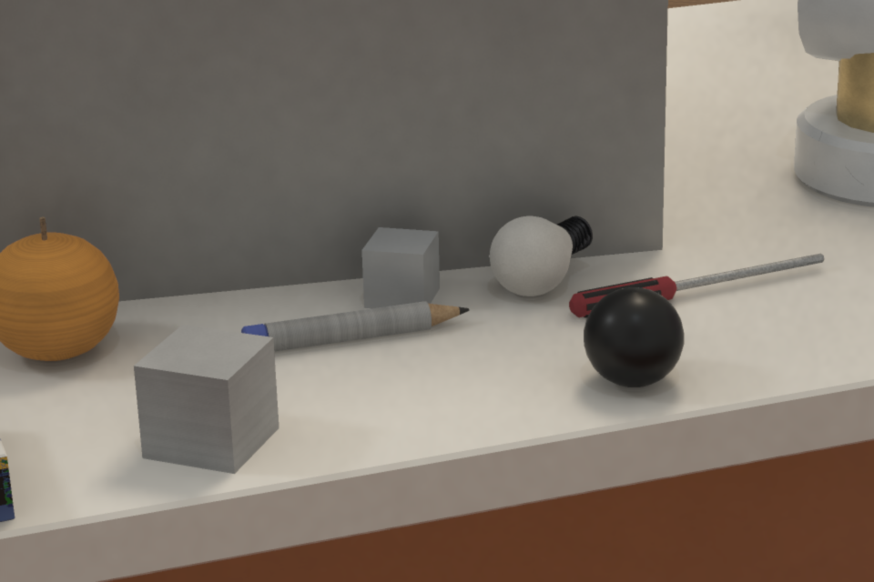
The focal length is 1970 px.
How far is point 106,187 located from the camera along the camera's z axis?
3.016ft

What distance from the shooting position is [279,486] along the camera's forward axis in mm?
774

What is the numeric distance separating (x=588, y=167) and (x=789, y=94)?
294 millimetres

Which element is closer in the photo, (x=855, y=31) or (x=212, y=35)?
(x=212, y=35)

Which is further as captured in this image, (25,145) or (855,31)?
(855,31)

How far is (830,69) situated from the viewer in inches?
49.38

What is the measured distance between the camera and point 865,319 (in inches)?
35.51

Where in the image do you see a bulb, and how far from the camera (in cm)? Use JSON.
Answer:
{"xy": [536, 253], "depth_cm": 91.3}

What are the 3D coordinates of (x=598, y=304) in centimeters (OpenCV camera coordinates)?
(6.9, 0.6, 83.5)

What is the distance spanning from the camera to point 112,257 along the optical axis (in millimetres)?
933

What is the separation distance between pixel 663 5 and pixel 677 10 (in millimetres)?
465

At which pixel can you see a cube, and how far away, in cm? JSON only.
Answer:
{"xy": [401, 267], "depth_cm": 91.5}

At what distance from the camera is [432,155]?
0.943m

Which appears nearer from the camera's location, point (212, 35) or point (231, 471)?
point (231, 471)

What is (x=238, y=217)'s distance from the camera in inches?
36.89

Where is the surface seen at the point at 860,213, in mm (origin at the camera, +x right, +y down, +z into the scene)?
(221, -41, 1024)

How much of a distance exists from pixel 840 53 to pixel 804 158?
6.0 cm

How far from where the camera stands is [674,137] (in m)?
1.141

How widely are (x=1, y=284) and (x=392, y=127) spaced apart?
200 mm
